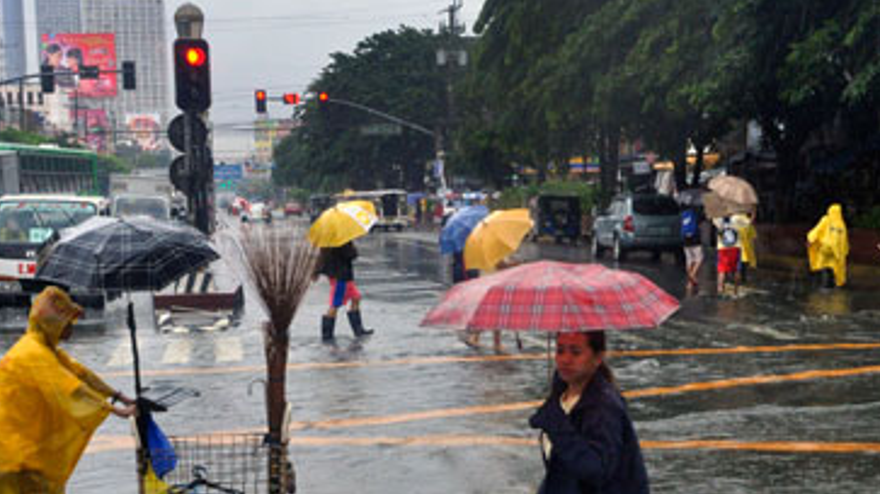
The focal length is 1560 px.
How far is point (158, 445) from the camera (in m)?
8.328
